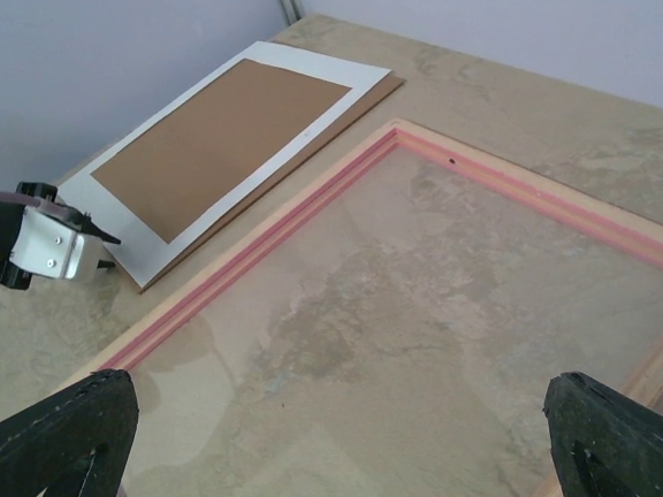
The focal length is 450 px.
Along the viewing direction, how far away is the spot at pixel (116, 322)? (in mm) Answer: Around 451 mm
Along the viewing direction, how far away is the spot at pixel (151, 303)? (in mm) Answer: Around 454 mm
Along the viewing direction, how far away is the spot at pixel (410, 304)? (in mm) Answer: Around 365 mm
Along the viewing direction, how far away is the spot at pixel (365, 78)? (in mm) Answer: Around 596 mm
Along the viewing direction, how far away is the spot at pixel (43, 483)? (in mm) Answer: Around 69 mm
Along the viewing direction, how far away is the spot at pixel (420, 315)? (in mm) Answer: Around 356 mm
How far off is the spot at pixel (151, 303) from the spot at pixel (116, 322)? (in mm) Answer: Around 39 mm
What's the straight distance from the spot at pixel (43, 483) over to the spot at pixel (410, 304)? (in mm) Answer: Around 315 mm
